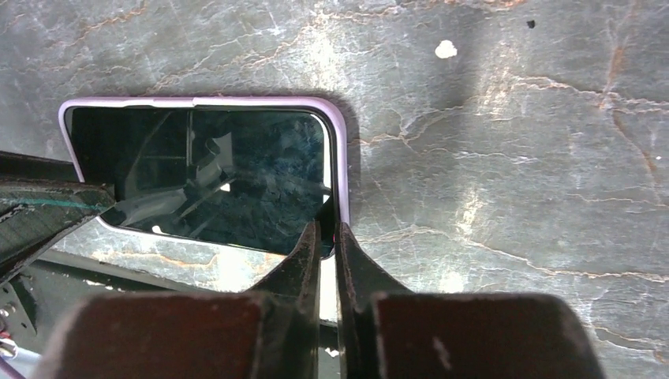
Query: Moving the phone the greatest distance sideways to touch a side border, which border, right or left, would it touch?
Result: right
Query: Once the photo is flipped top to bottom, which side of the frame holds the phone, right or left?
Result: left
